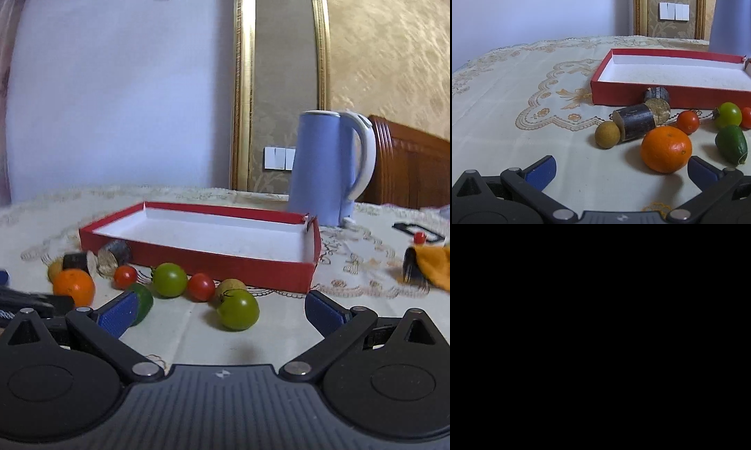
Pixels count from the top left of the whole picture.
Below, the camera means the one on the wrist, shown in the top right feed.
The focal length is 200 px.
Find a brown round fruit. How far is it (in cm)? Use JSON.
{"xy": [607, 133], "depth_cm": 18.9}
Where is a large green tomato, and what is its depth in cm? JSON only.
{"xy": [728, 115], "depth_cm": 20.2}
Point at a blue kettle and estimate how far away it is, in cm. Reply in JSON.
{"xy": [738, 16], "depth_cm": 42.0}
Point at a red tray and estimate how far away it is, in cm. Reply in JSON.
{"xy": [692, 98], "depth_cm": 24.8}
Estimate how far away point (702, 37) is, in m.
1.015
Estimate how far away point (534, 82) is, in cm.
35.4
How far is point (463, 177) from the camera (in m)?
0.070
